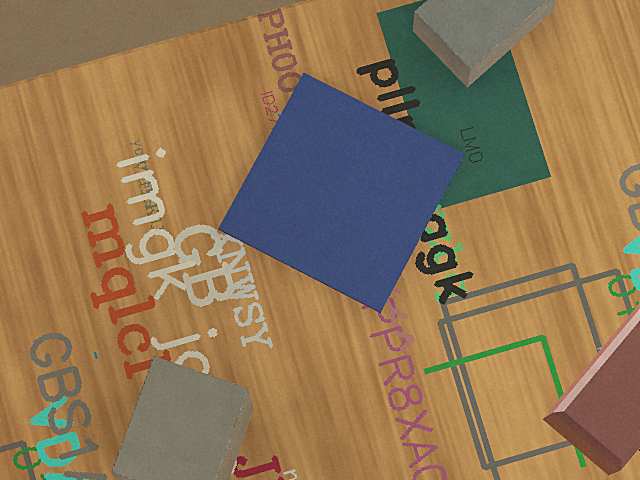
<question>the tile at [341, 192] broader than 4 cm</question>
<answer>Yes</answer>
